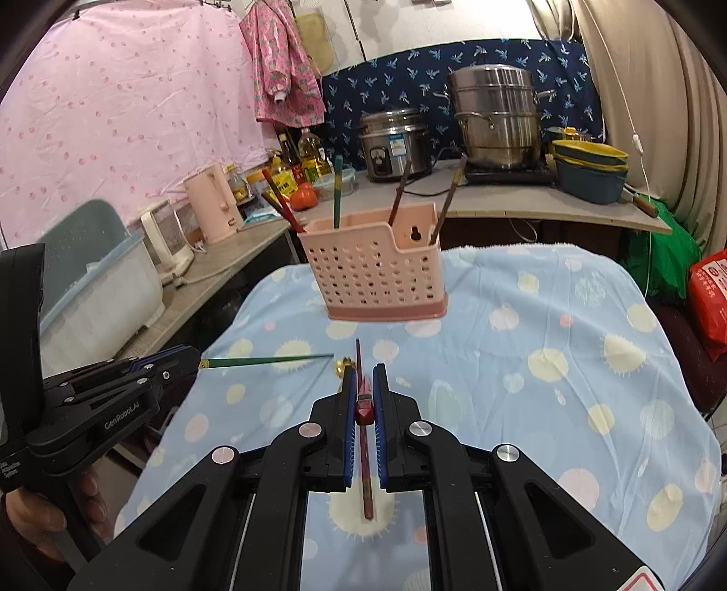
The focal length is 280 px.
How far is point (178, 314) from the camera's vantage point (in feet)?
1.54

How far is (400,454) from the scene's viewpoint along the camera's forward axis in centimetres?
6.9

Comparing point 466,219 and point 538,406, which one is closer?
point 538,406

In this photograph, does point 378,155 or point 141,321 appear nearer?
point 141,321

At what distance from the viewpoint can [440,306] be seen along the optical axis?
1.237ft

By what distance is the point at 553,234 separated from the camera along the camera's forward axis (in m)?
0.61

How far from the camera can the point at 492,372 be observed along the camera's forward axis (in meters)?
0.28

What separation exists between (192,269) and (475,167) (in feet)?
2.87

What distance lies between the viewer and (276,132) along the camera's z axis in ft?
3.51

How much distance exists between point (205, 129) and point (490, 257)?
1.07m

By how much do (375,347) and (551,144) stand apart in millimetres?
890

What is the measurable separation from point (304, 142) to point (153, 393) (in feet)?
3.61

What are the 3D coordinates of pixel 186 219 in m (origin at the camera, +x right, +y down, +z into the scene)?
(-0.624, -0.299, 0.803)

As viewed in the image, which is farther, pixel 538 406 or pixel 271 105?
pixel 271 105

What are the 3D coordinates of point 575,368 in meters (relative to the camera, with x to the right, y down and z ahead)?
(0.233, 0.070, 0.243)

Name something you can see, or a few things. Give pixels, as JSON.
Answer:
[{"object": "red chopstick", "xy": [363, 396]}]

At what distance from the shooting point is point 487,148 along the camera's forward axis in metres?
0.66

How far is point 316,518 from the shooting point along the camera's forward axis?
0.661 feet
